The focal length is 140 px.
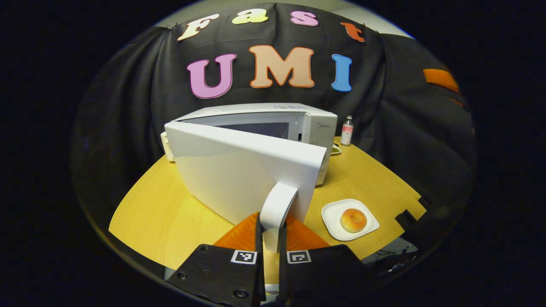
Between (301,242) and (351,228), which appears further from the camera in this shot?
(351,228)

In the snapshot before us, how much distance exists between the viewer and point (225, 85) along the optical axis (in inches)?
25.43

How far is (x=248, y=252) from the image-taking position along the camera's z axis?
0.210ft

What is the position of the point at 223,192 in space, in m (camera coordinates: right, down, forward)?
(-0.077, 0.064, 0.197)

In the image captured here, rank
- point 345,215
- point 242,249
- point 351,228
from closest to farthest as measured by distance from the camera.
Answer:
point 242,249, point 351,228, point 345,215

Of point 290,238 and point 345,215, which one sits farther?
point 345,215

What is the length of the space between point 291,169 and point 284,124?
24.4cm

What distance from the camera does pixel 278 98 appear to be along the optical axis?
69.7 cm

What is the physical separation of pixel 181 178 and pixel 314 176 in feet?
1.71

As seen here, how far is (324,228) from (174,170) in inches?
24.37

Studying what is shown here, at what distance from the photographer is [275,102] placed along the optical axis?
2.330 feet

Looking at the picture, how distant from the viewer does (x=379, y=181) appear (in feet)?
1.40

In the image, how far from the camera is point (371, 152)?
92.8 centimetres

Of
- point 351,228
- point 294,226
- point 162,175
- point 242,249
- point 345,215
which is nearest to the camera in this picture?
point 242,249

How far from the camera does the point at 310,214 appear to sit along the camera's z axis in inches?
12.44

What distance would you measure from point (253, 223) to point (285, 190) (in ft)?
0.15

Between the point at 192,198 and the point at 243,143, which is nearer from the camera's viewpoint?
the point at 243,143

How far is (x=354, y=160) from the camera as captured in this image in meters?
0.59

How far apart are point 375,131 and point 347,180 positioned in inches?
29.21

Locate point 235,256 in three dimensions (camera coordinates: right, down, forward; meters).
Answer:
(-0.022, 0.069, 0.058)

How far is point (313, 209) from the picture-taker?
1.092ft

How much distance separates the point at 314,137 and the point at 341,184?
241 mm

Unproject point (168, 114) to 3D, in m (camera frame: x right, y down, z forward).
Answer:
(-0.685, -0.309, 0.662)
